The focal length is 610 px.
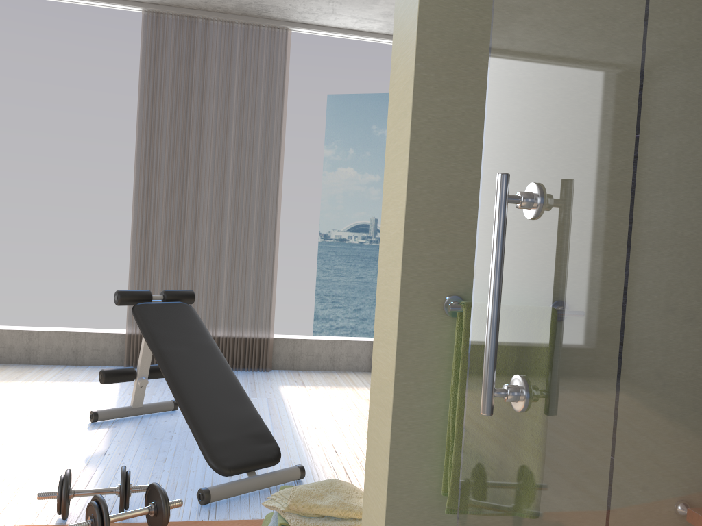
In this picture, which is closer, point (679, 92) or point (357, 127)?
point (679, 92)

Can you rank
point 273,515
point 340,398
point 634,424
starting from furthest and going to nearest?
point 340,398 > point 273,515 > point 634,424

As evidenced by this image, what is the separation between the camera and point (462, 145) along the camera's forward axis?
1239mm

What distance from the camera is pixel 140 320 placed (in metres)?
3.07

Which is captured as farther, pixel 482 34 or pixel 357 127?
pixel 357 127

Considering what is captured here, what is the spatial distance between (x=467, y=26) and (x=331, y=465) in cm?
225

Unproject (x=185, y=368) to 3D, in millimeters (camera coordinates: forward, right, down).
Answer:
(2894, -788, 501)

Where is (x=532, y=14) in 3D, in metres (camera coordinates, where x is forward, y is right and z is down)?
(0.78, 0.23, -0.32)

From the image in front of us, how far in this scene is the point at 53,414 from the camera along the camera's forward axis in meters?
3.43

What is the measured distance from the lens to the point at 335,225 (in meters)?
35.9

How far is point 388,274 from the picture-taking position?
1323 mm

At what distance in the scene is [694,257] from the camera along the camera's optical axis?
487 millimetres

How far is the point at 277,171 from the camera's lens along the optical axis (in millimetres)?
4849

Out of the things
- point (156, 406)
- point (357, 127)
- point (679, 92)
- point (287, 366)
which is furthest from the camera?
point (357, 127)

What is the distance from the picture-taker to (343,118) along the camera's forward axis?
117ft

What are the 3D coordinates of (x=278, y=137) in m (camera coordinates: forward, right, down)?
(4.82, -0.57, -1.00)

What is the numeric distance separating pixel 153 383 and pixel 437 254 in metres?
3.53

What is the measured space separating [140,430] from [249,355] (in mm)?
1625

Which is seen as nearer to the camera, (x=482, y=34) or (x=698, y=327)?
(x=698, y=327)

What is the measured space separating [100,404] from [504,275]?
3.45m

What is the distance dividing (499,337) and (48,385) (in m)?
3.97

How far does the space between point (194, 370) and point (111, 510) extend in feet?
2.48

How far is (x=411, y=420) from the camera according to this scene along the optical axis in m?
1.24
